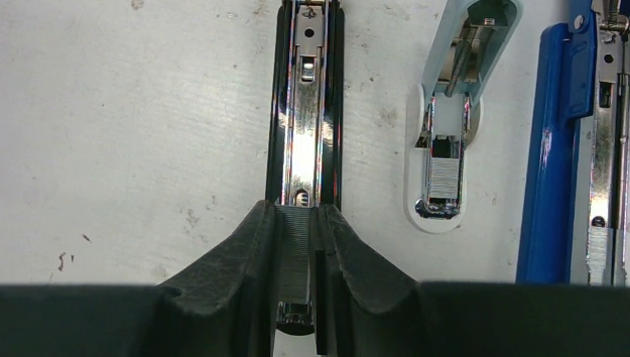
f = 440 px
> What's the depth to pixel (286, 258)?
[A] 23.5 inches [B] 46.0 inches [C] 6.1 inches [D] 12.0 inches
C
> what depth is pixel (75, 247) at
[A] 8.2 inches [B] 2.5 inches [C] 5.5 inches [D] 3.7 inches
A
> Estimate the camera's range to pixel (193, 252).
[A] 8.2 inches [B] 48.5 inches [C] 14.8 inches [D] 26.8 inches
A
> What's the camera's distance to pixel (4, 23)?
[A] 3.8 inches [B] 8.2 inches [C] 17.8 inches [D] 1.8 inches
B
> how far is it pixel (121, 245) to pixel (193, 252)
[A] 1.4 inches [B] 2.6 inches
A
